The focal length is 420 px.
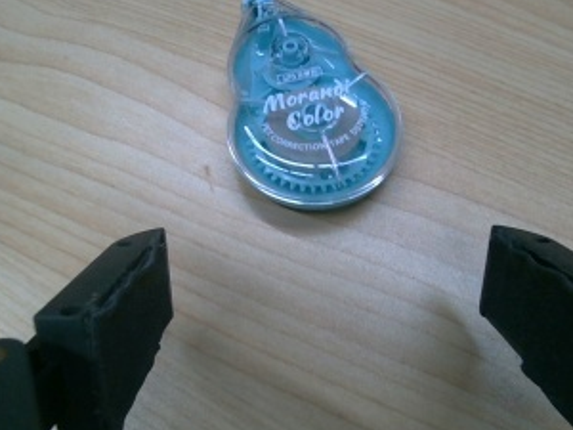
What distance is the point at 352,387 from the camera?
0.103 m

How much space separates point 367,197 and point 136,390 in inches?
3.25

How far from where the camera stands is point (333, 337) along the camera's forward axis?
108 millimetres

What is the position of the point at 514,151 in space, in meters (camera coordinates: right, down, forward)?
(0.074, -0.020, 0.133)

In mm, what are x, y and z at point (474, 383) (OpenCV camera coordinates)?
(47, 42, 103)

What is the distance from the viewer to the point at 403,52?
15.3cm

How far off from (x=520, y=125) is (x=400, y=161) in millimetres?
44

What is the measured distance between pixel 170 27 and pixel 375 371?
0.465 feet

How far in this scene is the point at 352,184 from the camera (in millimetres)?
116

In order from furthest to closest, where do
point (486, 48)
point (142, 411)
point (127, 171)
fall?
point (486, 48), point (127, 171), point (142, 411)

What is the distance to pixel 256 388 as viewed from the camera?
0.338 feet

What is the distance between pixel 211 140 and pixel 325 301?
0.210 ft

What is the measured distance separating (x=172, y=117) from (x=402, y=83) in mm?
80

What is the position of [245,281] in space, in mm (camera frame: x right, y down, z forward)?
(-11, 19, 115)

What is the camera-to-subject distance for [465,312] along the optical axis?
110 mm

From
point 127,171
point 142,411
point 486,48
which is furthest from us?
point 486,48

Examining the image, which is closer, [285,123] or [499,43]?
[285,123]

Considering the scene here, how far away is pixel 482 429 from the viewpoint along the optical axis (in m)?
0.098

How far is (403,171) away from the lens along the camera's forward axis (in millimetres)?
130

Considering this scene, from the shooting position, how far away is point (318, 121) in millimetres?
118

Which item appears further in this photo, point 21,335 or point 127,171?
point 127,171

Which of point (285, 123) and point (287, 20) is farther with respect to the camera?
point (287, 20)

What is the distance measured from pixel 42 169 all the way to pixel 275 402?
0.101 m
